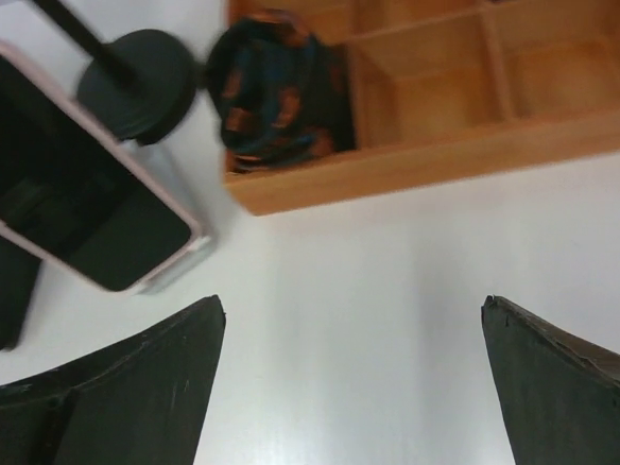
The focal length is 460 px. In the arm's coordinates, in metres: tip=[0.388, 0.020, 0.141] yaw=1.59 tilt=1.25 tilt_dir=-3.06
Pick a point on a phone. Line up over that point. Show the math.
Phone: at (13, 156)
Spot straight below the gripper: (399, 358)
Offset right in the picture ≈ -0.171 m
Offset up in the picture ≈ 0.085 m
Picture right, in the arm's axes = (cos(yaw), sin(yaw)) = (cos(1.59), sin(1.59)) = (-0.019, 1.000)
Picture up, in the arm's axes = (-sin(yaw), cos(yaw)) = (-1.000, -0.019)
Move = offset right × picture right + offset up × picture up = -0.171 × (-0.019, 1.000) + 0.085 × (-1.000, -0.019) = (-0.082, -0.173) m
Target = tip + move = (0.388, 0.020) + (-0.082, -0.173) = (0.306, -0.153) m
Length of the move = √((-0.082)² + (-0.173)²) = 0.191 m
Lined up to begin with (within 0.02 m)? 0.191 ≥ 0.02, so no
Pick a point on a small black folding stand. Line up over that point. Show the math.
Small black folding stand: at (0, 269)
Spot straight below the gripper: (399, 358)
Offset right in the picture ≈ -0.299 m
Offset up in the picture ≈ 0.074 m
Picture right, in the arm's axes = (cos(yaw), sin(yaw)) = (cos(1.59), sin(1.59)) = (-0.019, 1.000)
Picture up, in the arm's axes = (-sin(yaw), cos(yaw)) = (-1.000, -0.019)
Move = offset right × picture right + offset up × picture up = -0.299 × (-0.019, 1.000) + 0.074 × (-1.000, -0.019) = (-0.068, -0.300) m
Target = tip + move = (0.388, 0.020) + (-0.068, -0.300) = (0.320, -0.280) m
Length of the move = √((-0.068)² + (-0.300)²) = 0.308 m
Lined up to begin with (within 0.02 m)? 0.308 ≥ 0.02, so no
